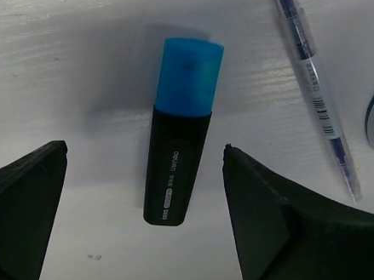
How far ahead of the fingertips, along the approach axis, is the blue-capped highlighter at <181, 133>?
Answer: 1.1cm in the pointing direction.
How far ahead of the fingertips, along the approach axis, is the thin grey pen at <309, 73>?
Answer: 3.4cm in the pointing direction.
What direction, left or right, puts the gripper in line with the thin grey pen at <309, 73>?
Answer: Pretty sure it's right.
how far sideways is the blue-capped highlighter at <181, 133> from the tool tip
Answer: For the blue-capped highlighter at <181, 133>: 1.8cm right.
